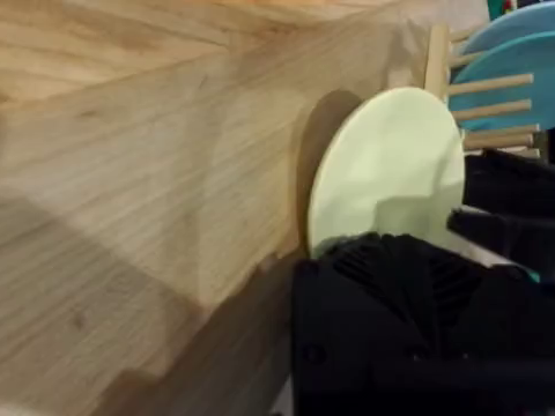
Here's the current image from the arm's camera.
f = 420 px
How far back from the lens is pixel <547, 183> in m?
Roughly 0.252 meters

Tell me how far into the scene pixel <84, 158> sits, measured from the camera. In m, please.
Roughly 0.102 meters

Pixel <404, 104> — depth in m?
Roughly 0.194 meters

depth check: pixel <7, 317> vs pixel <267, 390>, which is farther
Pixel <267, 390>

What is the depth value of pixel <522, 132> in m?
Roughly 0.337 meters

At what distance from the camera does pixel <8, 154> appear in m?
Roughly 0.089 meters

